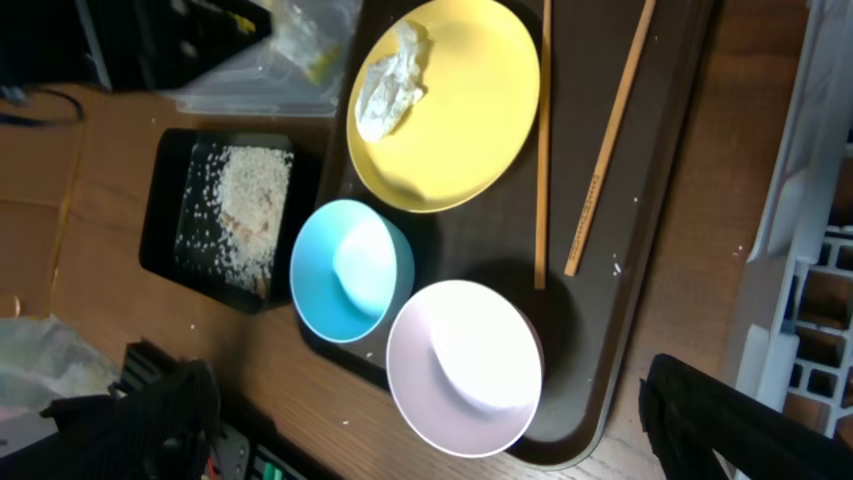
Q: How far should I advance the hand so its fingertips are level with the yellow plate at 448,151?
A: 29.2 cm
Q: For the thin wooden chopstick at 627,82, give the up-or-down offset from the gripper's boresight in the wrist image.
A: Up 4.6 cm
Q: What's the depth of the light-blue bowl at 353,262 in this frame?
A: 41.1 cm
Q: Do I correct left or right to get aligned with the thin wooden chopstick at 627,82?
A: Right
Q: What lateral offset separates the light-blue bowl from the gripper's fingertips?
A: Left 6.7 cm
Q: Estimate the camera's range to the thin wooden chopstick at 627,82.
A: 29.4 cm
